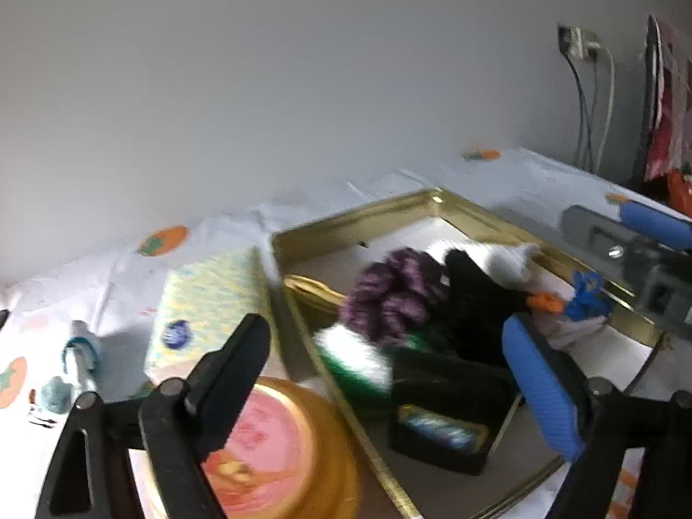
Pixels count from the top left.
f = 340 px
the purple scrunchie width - 5cm
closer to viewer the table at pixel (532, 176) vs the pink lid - the pink lid
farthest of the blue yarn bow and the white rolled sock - the white rolled sock
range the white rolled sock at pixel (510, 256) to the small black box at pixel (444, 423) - 15cm
